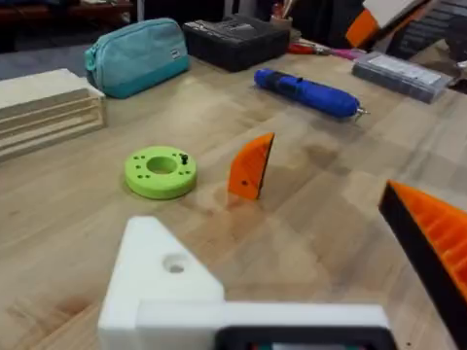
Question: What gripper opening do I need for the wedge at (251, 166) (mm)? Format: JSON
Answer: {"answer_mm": 39}

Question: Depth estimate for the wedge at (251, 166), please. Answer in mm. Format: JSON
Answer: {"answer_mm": 410}

